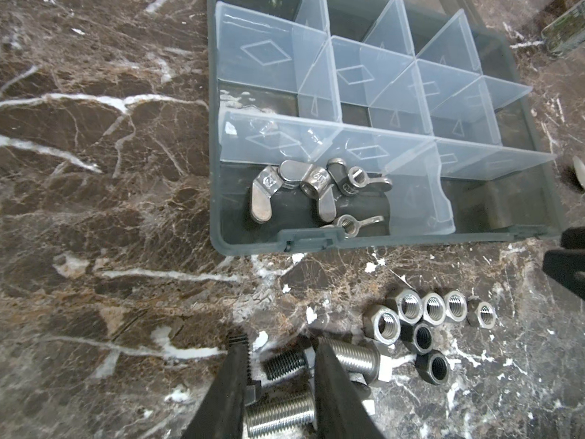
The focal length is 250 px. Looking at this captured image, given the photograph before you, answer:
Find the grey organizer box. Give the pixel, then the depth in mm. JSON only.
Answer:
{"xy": [214, 160], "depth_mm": 128}

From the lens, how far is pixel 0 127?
0.445 ft

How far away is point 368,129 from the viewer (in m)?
0.15

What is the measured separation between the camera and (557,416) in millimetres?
240

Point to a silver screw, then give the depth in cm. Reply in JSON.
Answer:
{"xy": [279, 414], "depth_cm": 14.2}

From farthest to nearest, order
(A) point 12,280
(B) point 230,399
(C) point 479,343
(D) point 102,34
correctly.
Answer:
(C) point 479,343 → (D) point 102,34 → (A) point 12,280 → (B) point 230,399

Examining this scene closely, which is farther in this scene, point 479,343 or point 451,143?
point 479,343

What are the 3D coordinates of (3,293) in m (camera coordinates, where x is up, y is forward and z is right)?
(-0.036, 0.121, -0.152)

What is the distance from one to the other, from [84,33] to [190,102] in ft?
0.27

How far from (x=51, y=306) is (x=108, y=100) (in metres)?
0.12

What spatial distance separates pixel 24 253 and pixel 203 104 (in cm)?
13.9

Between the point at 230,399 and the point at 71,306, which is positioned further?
the point at 71,306

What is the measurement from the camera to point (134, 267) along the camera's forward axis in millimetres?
145

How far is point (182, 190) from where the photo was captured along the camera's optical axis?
0.541 feet

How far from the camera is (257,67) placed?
18.2 centimetres

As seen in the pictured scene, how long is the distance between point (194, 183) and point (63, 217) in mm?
76

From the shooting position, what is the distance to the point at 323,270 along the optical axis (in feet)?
0.62

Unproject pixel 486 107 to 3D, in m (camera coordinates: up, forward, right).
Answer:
(0.087, 0.212, 0.160)

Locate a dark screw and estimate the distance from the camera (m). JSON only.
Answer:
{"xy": [283, 365], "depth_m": 0.153}

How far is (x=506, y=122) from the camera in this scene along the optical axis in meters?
0.26
